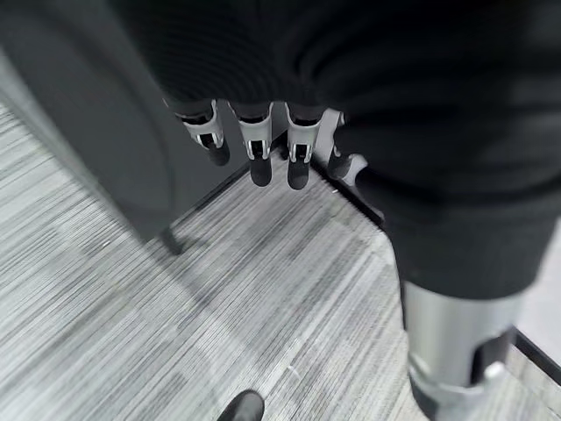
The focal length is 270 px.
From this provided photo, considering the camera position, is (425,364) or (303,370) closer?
(425,364)

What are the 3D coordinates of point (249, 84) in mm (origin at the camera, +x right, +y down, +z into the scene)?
(-10, -39, 74)

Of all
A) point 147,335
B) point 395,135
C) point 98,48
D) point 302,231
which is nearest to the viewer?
point 395,135

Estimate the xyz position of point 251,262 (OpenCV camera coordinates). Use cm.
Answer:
(-7.9, 8.0, 62.6)

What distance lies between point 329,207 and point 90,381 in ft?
2.057

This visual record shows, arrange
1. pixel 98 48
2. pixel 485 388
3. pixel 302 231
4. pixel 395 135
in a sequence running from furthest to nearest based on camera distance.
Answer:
pixel 302 231, pixel 98 48, pixel 485 388, pixel 395 135

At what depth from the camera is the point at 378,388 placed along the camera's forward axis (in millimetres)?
598

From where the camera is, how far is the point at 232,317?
0.559 metres

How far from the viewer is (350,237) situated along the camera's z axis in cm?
73.8

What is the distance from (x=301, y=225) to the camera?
70.5cm

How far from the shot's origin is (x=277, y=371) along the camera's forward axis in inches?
21.39

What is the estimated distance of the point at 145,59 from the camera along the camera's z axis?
70mm

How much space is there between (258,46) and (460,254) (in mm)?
68

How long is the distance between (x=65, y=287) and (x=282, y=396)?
450 mm

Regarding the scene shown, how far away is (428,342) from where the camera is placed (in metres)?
0.089

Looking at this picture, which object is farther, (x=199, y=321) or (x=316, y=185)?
(x=316, y=185)

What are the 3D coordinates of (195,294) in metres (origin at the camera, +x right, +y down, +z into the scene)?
(-0.184, 0.135, 0.554)

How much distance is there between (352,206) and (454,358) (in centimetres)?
71.9

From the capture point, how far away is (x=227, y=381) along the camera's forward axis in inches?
20.01

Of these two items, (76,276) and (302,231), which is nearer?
(76,276)

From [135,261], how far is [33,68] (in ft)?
1.598

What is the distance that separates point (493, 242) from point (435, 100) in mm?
36

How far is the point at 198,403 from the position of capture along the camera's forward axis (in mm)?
480
